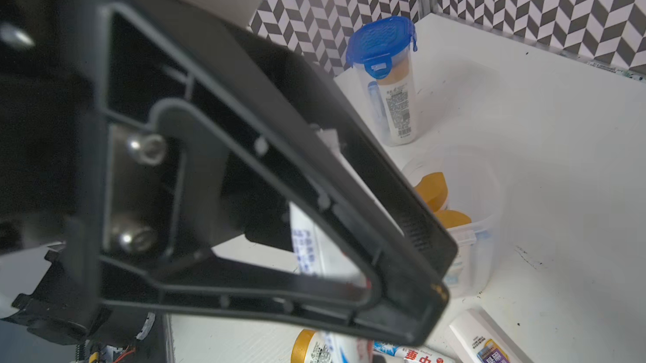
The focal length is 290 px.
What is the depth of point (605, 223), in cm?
30.5
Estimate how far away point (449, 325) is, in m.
0.277
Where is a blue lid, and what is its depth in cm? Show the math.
Position in the image: (383, 37)
Endpoints: (360, 63), (410, 20)
Apparent size = √((410 - 360)² + (63 - 20)²) = 66 px
Actual size ≈ 8.5 cm
Depth = focal length · actual size / apparent size = 290 · 8.5 / 66 = 37.3 cm
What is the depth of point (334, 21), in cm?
61.6
